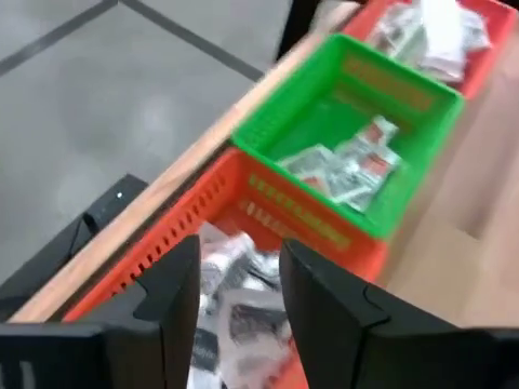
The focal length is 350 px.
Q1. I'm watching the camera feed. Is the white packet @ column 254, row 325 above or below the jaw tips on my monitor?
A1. The white packet @ column 254, row 325 appears below the jaw tips in the photo.

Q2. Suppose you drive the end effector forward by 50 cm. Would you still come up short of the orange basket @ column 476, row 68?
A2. No.

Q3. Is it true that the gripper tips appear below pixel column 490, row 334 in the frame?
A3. No.

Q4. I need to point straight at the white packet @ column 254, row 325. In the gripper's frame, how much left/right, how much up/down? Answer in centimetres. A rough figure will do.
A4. Go 1 cm to the right and 7 cm down.

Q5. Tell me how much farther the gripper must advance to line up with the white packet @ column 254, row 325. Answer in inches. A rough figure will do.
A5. 2 in in the pointing direction.

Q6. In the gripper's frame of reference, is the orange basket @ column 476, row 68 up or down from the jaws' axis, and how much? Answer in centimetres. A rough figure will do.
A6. Move the gripper 6 cm up.

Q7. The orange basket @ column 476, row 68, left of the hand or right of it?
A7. My answer: right.

